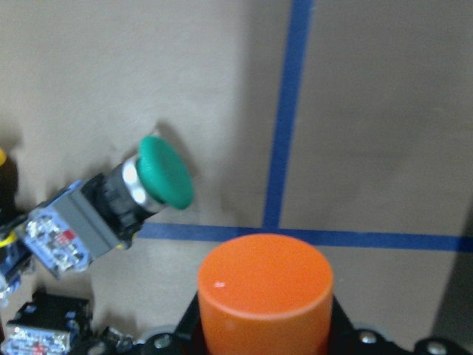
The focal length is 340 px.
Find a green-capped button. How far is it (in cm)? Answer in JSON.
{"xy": [165, 177], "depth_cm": 15.0}
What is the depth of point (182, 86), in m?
0.17
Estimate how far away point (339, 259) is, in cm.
20.6
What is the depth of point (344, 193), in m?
0.19
